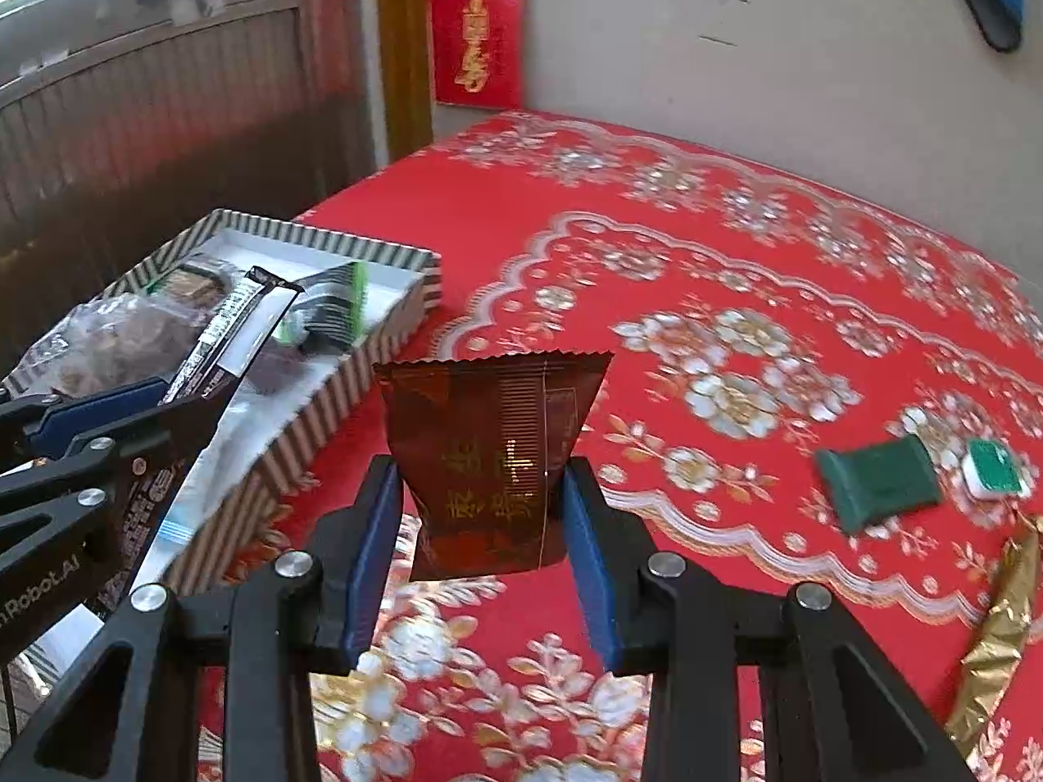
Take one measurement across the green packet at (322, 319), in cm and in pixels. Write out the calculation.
Physical span ≈ 5.9 cm
Edges: (309, 351), (346, 264)
Apparent span = √((346 - 309)² + (351 - 264)²) = 95 px
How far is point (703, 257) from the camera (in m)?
0.388
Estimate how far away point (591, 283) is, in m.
0.358
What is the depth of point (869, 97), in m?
0.449
